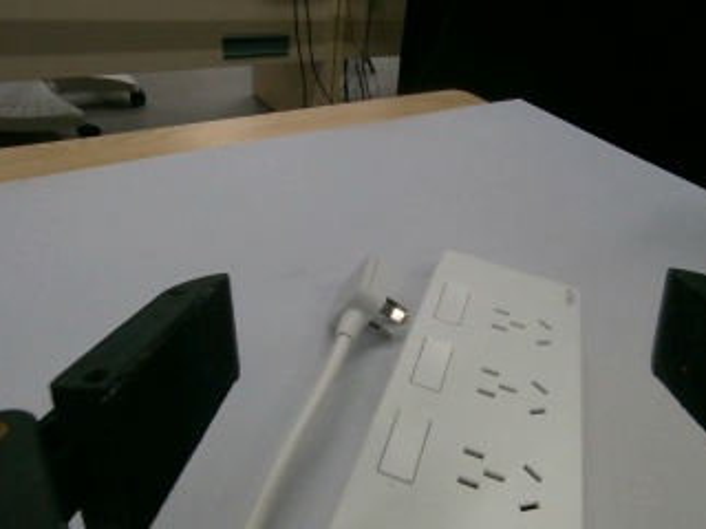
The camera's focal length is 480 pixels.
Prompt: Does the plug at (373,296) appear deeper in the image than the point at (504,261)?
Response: No

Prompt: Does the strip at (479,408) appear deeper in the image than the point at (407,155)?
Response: No

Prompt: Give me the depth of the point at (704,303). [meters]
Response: 0.079 meters

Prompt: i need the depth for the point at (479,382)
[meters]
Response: 0.211 meters

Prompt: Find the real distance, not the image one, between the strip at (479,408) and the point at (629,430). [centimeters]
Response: 9.0 centimeters

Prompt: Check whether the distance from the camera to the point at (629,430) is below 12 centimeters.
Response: No

